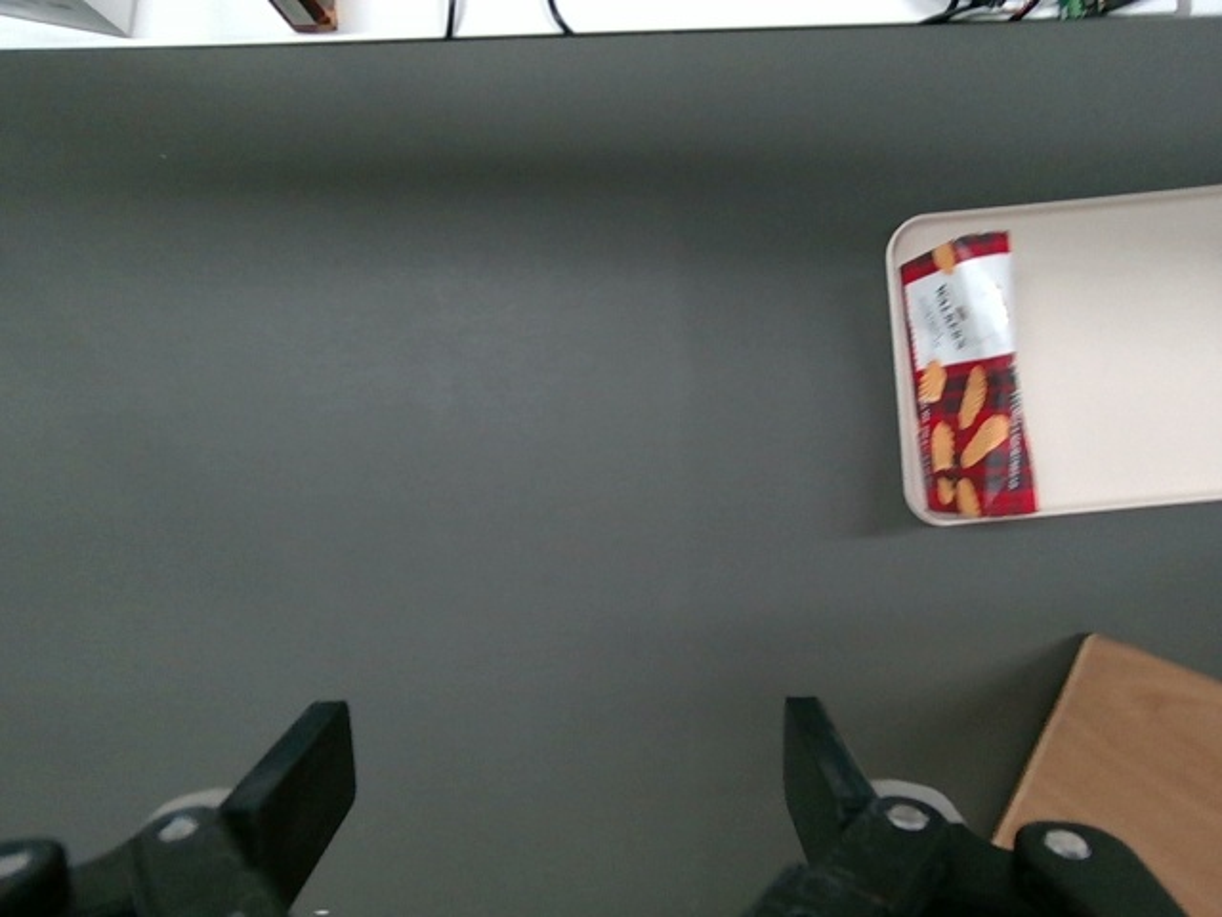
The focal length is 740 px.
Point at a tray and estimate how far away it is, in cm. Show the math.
Position in the image: (1125, 344)
Opposite edges: (1049, 204), (1079, 510)
Span in pixels = √((1079 − 1049)² + (510 − 204)²) = 307 px
True span ≈ 26.5 cm
Depth = focal length × true span ÷ span in pixels = 740 × 26.5 ÷ 307 = 63.9 cm
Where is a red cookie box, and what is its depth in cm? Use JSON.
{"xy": [970, 377], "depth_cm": 56.4}
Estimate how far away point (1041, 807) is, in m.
0.611
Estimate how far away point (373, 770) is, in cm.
66.4
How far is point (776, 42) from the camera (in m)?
0.630
